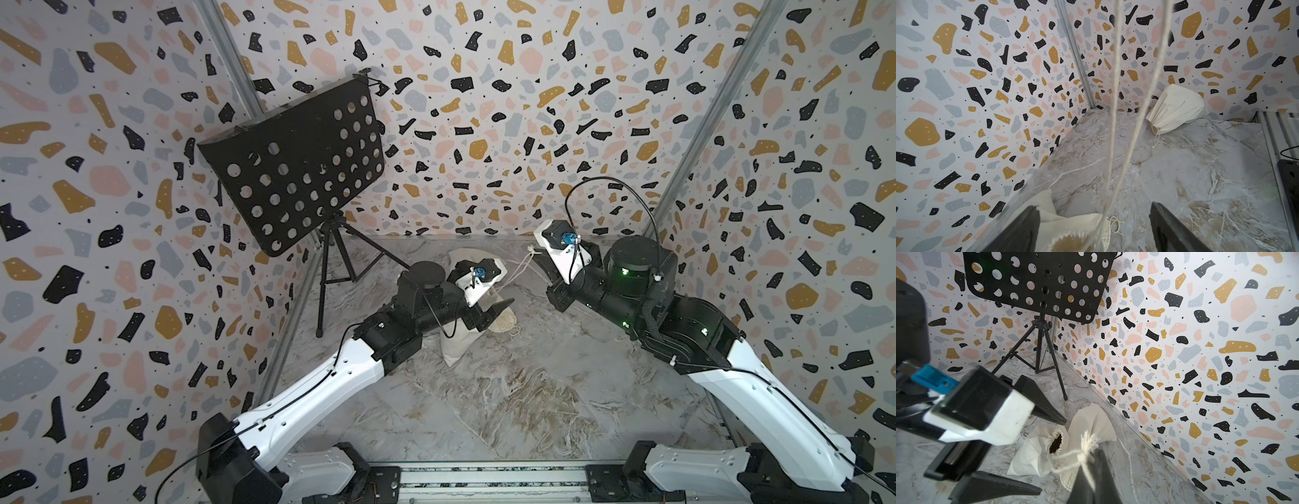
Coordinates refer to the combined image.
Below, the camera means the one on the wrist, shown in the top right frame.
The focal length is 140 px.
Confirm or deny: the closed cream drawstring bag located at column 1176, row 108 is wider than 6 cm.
Yes
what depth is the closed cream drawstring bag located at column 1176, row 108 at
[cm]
50.6 cm
